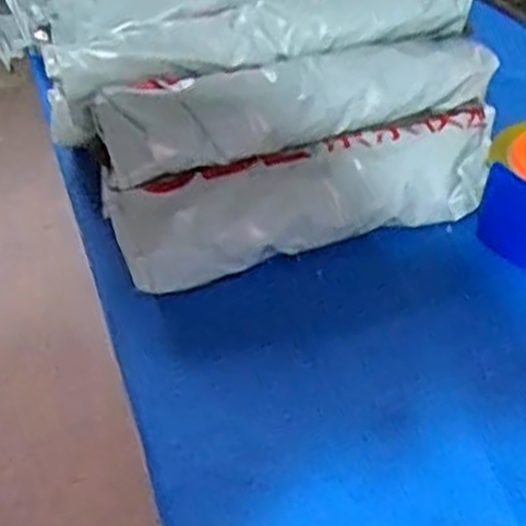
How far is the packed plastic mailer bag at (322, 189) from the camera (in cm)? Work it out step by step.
Edge pixels: (115, 235), (486, 169)
True size ≈ 24.2 cm
Apparent size = √((486 - 115)² + (235 - 169)²) = 377 px
Focal length ≈ 840 px
Depth = focal length × true size / apparent size = 840 × 24.2 / 377 = 53.9 cm
